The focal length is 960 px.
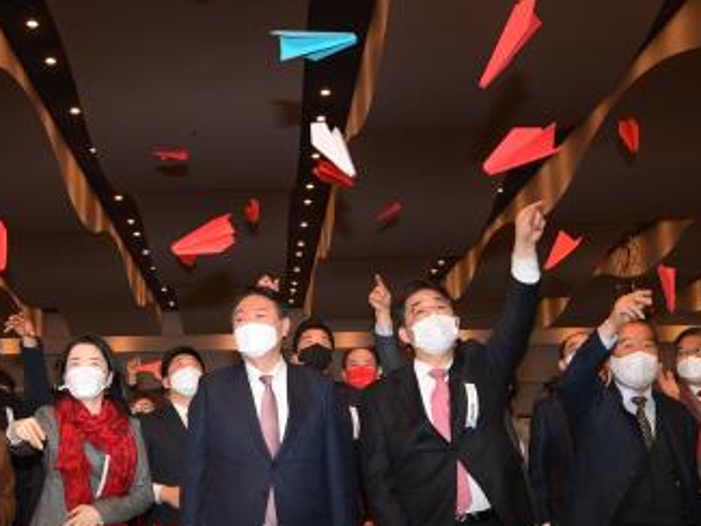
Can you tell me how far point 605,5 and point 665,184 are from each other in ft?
12.3

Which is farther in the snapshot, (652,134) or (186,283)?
(186,283)

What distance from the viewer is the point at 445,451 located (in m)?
3.03

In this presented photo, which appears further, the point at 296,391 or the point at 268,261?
the point at 268,261

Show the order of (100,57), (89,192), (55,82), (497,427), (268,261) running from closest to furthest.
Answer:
1. (497,427)
2. (100,57)
3. (55,82)
4. (89,192)
5. (268,261)

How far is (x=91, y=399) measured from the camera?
3.25m

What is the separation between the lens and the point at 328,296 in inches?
581

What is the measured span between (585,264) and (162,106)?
284 inches

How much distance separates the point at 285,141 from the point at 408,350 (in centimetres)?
505

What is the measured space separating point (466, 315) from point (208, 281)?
14.0ft

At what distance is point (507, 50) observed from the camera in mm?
6462

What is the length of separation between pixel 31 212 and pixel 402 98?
4.52m

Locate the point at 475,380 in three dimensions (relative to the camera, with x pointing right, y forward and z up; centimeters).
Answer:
(40, 312, -38)

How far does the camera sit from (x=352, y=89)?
319 inches

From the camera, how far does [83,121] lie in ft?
28.7

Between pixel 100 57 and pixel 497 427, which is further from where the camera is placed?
pixel 100 57

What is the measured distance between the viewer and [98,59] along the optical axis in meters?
6.66

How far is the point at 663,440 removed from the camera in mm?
3326

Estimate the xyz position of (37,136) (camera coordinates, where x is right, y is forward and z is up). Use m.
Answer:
(-2.62, 7.95, 1.05)

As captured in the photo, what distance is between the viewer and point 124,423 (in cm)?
328

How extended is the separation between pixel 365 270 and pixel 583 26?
23.1ft

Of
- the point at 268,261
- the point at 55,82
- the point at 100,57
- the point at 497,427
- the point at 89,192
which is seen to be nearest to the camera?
the point at 497,427

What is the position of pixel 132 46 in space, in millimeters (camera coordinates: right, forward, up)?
(-1474, 6505, 1450)
